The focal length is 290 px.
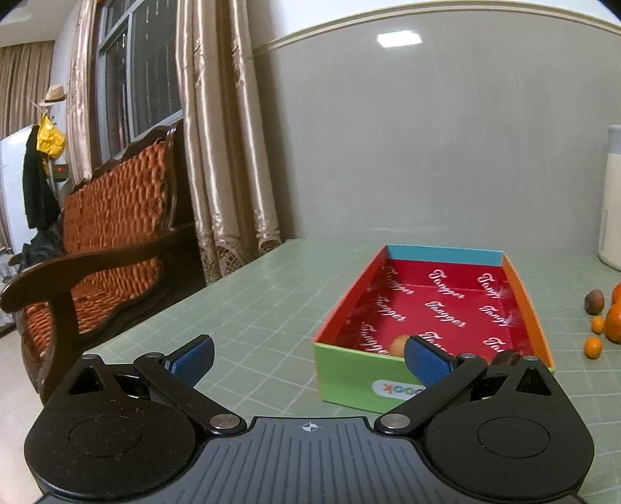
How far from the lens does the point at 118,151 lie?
1473 millimetres

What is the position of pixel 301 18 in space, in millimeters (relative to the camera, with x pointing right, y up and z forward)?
(-21, 658, 557)

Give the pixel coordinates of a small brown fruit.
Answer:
(400, 345)

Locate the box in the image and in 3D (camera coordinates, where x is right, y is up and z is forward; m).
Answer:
(431, 314), at (0.140, -0.054, 0.309)

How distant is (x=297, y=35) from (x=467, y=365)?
793 mm

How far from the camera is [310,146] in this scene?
2.188 feet

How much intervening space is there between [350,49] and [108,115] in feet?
5.587

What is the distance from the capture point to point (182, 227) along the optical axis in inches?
28.44

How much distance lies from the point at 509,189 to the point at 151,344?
668 millimetres

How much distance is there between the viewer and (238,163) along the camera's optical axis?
26.71 inches

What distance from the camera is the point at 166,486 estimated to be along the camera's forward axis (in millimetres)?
37

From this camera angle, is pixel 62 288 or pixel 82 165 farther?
pixel 82 165

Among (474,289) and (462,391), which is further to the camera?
(474,289)

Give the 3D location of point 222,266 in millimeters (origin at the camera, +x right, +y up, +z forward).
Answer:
(-213, 3, 697)

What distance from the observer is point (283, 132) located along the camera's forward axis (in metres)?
0.689

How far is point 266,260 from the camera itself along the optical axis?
0.572m

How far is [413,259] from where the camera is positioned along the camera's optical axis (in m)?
0.373

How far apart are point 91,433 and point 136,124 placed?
5.151 ft
